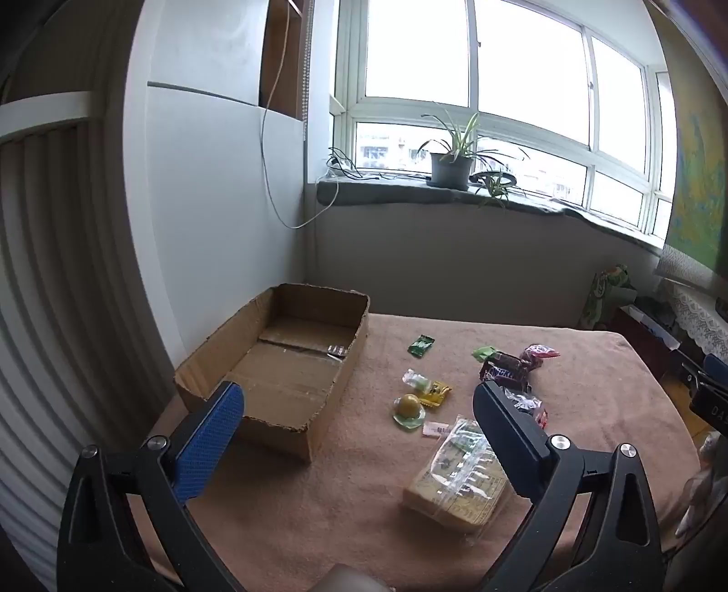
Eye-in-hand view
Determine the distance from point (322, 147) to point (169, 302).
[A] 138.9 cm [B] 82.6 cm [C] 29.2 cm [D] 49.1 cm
[B]
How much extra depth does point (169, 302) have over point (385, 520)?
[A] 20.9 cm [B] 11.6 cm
[B]
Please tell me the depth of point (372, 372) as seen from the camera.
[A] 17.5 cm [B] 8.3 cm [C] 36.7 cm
[C]
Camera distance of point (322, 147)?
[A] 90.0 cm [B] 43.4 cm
[A]
